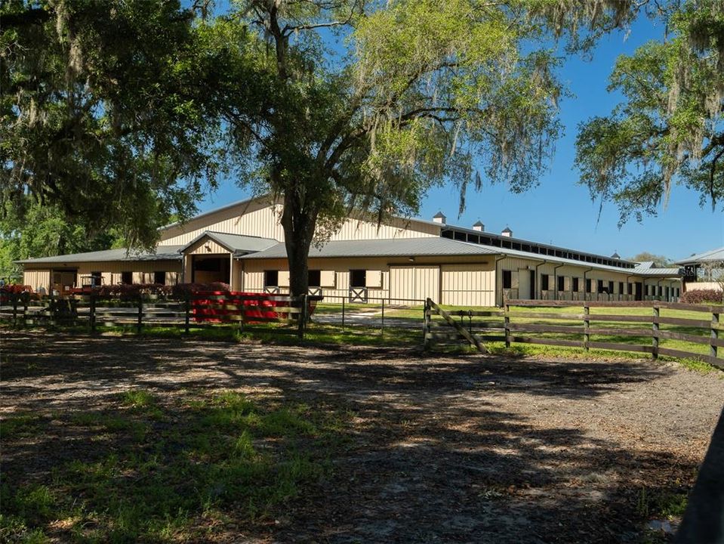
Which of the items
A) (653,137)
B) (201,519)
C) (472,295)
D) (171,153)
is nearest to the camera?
(201,519)

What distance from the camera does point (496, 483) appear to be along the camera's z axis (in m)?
4.85

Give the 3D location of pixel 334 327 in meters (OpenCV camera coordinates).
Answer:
(-0.91, 1.85, 19.89)

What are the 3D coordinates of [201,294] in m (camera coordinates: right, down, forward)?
(-5.51, 0.76, 20.45)

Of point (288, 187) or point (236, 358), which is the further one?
point (288, 187)

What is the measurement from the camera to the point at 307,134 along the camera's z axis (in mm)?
16062

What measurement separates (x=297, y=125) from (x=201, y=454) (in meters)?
10.7

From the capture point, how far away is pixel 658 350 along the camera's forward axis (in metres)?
13.2

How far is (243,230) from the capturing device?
46.4 metres

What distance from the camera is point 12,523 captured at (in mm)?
3838

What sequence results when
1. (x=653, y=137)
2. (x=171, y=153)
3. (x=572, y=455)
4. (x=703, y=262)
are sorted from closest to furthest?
(x=572, y=455), (x=171, y=153), (x=653, y=137), (x=703, y=262)

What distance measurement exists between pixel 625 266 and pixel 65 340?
67.7 metres

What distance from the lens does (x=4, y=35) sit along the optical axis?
12.5 meters

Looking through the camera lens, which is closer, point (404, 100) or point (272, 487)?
point (272, 487)

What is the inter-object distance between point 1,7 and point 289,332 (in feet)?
33.8

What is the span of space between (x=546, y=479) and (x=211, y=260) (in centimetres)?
4339

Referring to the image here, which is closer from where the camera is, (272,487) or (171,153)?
(272,487)

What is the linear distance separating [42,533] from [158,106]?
10003 mm

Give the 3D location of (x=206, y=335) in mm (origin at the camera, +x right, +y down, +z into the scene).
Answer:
(-4655, 1887, 17875)

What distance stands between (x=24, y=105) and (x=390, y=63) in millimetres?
9740

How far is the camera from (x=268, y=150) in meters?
13.8

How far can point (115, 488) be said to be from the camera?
179 inches

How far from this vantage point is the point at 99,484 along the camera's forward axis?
457 centimetres
